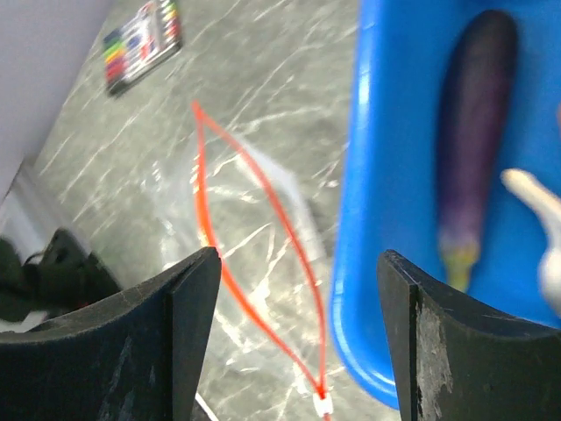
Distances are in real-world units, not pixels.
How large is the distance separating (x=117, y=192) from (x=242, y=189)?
0.709ft

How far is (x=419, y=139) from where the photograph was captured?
247 mm

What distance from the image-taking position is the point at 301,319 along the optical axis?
347 millimetres

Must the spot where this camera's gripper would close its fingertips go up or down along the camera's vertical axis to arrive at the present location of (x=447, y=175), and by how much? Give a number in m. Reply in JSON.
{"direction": "up", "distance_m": 0.042}

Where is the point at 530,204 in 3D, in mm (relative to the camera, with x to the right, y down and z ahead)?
(173, -4, 247)

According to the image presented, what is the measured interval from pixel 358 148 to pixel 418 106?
72mm

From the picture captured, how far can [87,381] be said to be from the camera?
65 mm

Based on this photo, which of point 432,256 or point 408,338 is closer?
point 408,338

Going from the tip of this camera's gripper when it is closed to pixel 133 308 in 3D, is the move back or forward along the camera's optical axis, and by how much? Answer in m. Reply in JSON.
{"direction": "back", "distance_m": 0.062}

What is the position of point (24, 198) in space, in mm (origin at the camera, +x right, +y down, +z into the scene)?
(-423, -20, 665)

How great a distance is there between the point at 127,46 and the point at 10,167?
0.315 m

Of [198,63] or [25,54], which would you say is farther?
[25,54]

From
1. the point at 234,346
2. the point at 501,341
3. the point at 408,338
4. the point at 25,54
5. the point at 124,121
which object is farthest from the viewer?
the point at 25,54

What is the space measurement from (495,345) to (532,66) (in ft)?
0.968

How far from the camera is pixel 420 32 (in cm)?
24.1

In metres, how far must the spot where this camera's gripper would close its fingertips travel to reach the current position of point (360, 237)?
0.059

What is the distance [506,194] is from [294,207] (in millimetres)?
185

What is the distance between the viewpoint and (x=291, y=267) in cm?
36.2

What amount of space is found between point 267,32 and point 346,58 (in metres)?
0.113

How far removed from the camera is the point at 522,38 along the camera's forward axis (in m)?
0.272

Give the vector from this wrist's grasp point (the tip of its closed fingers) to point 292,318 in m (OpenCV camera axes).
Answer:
(0.004, 0.082, 0.204)

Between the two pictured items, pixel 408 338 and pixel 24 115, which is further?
pixel 24 115

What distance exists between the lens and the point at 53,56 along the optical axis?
0.623m

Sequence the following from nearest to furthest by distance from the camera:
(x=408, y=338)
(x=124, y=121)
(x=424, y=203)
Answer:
1. (x=408, y=338)
2. (x=424, y=203)
3. (x=124, y=121)

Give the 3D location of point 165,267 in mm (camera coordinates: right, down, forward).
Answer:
(-134, 67, 458)

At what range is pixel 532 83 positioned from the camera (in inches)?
10.39

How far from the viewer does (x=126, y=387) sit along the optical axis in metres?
0.078
